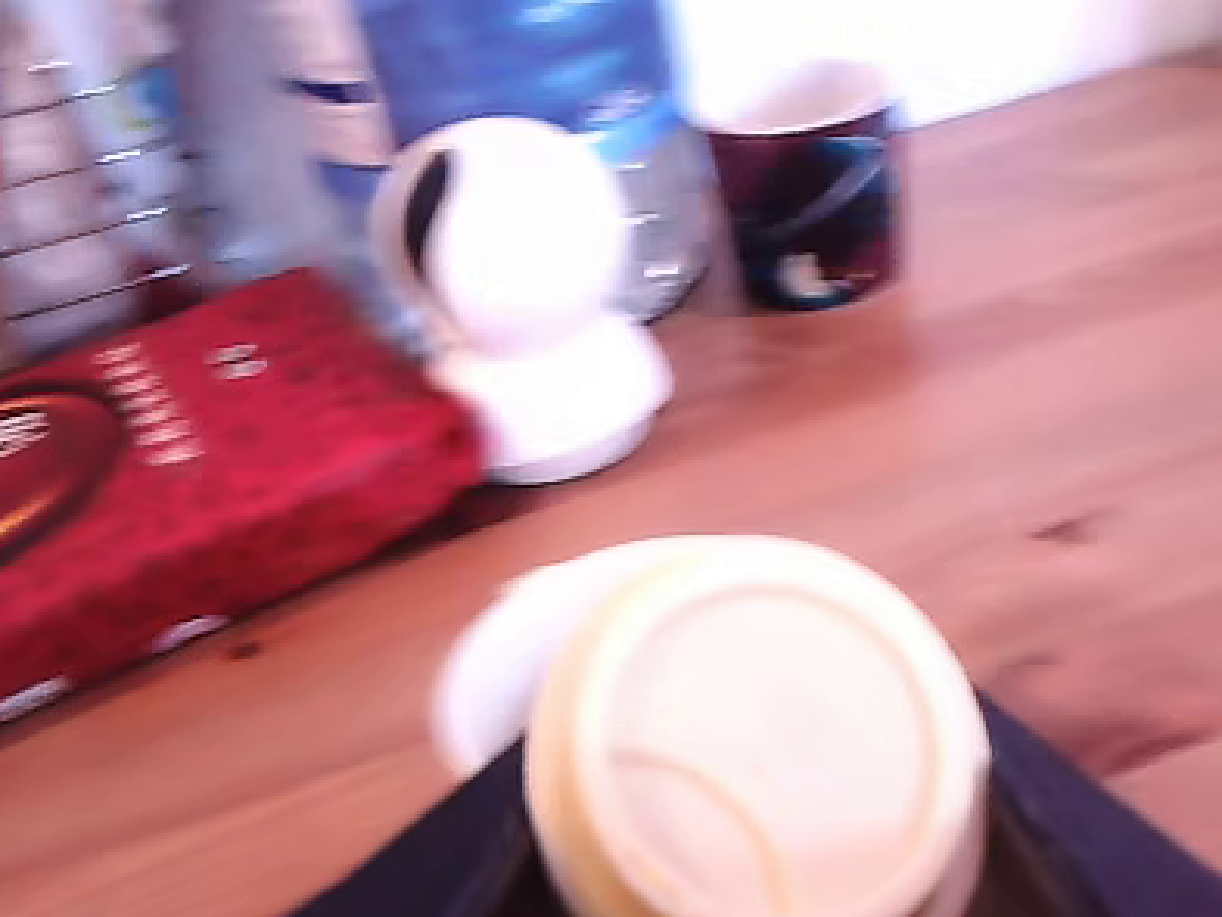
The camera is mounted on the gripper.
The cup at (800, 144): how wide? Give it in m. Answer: Looks like 0.068 meters.
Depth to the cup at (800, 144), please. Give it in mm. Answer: Its depth is about 524 millimeters.
